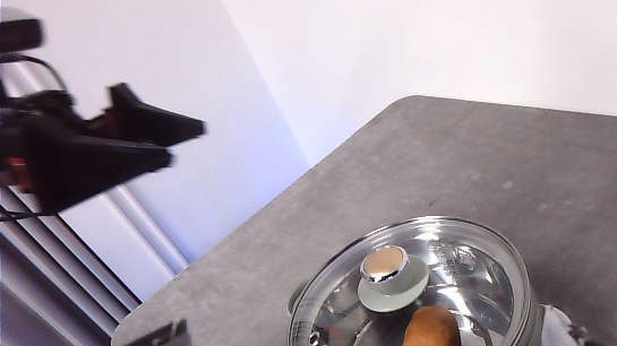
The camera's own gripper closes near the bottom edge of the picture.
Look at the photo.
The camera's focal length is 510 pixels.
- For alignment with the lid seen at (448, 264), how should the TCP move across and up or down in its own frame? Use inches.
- right: 3.4 inches and down: 6.3 inches
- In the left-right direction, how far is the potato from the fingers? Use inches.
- right: 2.3 inches
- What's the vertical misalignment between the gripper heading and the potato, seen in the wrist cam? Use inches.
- down: 7.7 inches
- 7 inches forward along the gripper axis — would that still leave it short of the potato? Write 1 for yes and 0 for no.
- 1
